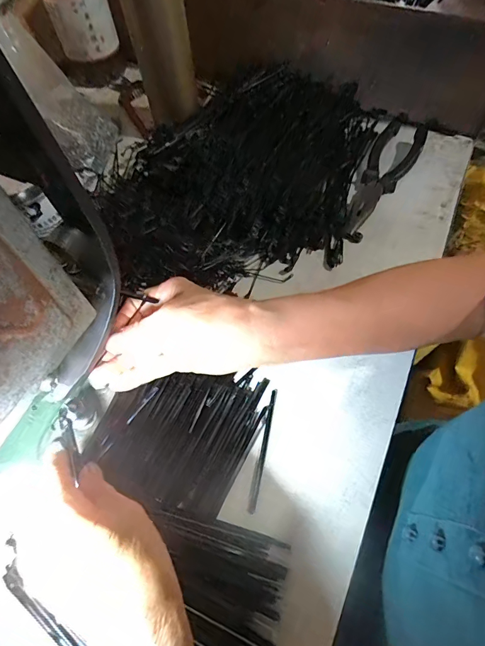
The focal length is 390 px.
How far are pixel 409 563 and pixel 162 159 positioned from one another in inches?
17.00

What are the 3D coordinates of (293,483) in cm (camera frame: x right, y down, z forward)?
(4.1, 12.8, 30.8)

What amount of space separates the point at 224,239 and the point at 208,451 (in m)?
0.215

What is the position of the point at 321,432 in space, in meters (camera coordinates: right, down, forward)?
(0.067, 0.093, 0.328)

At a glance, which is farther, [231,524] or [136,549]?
[231,524]

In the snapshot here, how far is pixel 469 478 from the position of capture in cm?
23.1

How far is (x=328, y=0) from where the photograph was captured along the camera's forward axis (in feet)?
1.513

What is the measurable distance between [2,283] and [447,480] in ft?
0.889

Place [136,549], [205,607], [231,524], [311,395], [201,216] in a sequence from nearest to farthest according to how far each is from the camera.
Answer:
[136,549]
[205,607]
[231,524]
[311,395]
[201,216]

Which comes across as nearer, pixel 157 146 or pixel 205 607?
pixel 205 607

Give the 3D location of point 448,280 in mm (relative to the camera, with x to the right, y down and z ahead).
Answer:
(160, -33, 300)

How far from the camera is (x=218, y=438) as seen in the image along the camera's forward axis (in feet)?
1.059

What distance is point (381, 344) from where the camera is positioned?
0.996ft

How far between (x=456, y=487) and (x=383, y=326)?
0.381 feet

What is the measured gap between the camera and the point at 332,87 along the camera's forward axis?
0.497 metres

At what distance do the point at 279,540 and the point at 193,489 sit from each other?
2.92 inches

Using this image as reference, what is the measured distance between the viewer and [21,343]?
17.0 cm

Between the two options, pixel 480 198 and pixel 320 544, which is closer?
pixel 320 544

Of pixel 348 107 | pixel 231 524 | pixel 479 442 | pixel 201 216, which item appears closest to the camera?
pixel 479 442

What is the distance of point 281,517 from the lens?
296mm

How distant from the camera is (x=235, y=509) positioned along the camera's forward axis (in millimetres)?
298

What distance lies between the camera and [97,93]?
564mm

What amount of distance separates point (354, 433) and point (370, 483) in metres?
0.040
